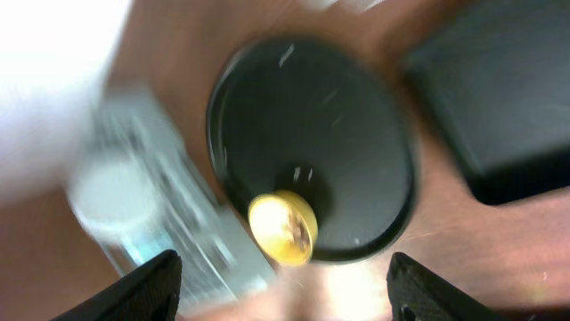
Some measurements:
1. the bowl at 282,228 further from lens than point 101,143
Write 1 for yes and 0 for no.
0
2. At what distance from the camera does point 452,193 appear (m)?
0.351
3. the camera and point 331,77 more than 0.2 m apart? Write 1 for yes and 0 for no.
1
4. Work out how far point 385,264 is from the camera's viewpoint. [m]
0.443
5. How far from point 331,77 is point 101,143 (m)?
0.526
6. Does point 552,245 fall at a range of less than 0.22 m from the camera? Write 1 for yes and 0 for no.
0
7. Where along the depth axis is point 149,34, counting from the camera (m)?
0.550
